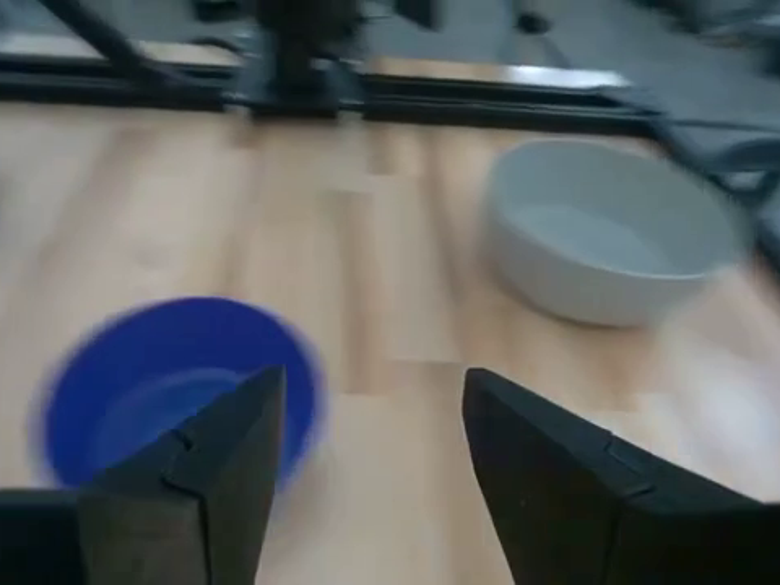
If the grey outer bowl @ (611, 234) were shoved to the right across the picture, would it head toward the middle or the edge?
the edge
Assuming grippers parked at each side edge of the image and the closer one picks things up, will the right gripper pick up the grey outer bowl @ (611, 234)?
yes
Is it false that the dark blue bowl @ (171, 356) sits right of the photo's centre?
yes
